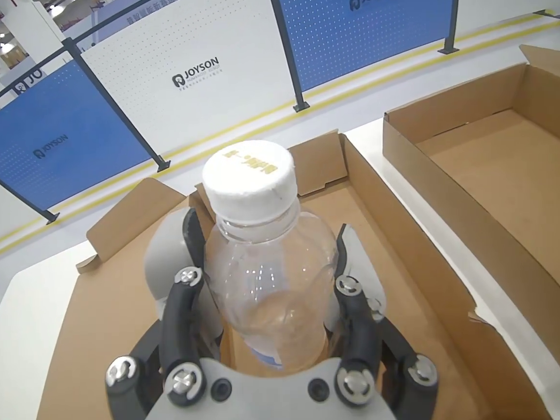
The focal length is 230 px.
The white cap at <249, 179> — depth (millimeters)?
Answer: 85 millimeters
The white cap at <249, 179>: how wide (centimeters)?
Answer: 3 centimeters
